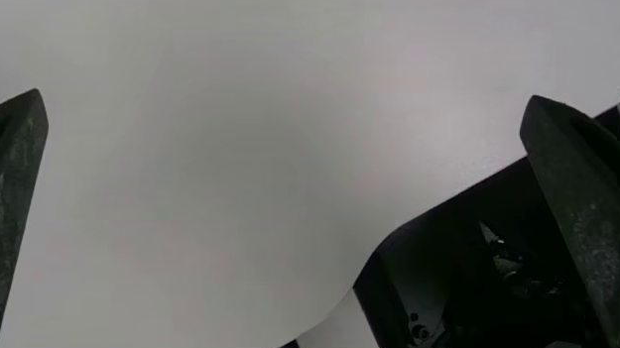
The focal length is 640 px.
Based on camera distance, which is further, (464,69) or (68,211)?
(464,69)

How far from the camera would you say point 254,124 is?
296 millimetres

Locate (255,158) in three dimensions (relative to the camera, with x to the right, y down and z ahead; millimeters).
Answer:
(-26, -8, 298)

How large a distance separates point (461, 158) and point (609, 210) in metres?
0.24

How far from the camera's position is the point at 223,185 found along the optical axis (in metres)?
0.29

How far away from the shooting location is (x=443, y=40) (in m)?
0.33

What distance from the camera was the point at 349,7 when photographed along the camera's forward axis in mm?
306

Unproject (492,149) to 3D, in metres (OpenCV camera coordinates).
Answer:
(0.093, -0.013, 0.345)

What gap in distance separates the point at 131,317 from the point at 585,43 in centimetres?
27.5

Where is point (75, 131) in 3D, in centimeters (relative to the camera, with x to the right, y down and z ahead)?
(-10.1, -1.8, 26.7)

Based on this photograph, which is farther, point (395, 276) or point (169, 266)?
point (395, 276)

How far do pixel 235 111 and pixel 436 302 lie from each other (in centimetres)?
25.4

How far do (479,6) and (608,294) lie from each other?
25.4cm

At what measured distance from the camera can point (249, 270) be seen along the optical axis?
30.3cm

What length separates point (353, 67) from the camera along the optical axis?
31.1 centimetres

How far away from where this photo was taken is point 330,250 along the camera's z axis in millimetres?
317

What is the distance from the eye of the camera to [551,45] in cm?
35.0

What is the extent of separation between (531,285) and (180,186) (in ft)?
0.99

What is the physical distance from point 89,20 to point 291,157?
0.363 ft

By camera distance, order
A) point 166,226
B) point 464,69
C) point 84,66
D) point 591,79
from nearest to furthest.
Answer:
point 84,66 → point 166,226 → point 464,69 → point 591,79

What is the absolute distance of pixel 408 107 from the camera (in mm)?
324

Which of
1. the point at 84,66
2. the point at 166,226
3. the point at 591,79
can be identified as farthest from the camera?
the point at 591,79
